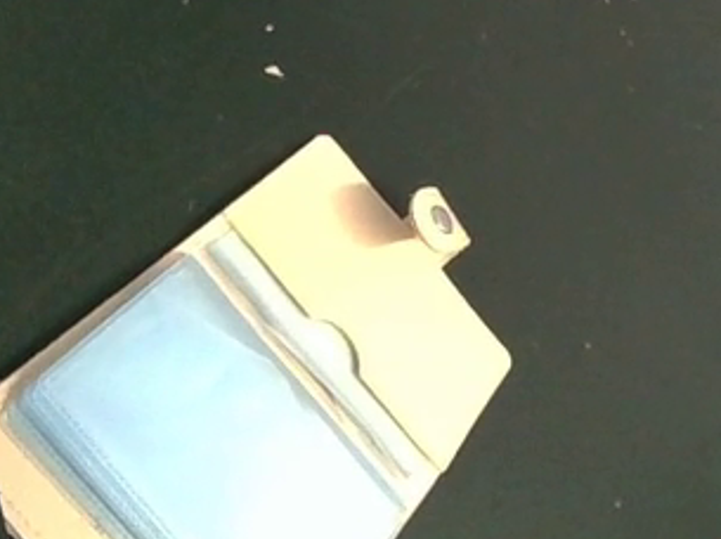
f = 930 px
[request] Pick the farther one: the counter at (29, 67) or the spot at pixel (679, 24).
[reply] Checking the counter at (29, 67) against the spot at pixel (679, 24), the farther from the camera turns out to be the spot at pixel (679, 24).
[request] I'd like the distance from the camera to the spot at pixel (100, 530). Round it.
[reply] The spot at pixel (100, 530) appears at a camera distance of 22 centimeters.
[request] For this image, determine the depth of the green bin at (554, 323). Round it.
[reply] I can't find the green bin in this picture.
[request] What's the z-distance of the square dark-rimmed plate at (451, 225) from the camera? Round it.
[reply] I don't see a square dark-rimmed plate.
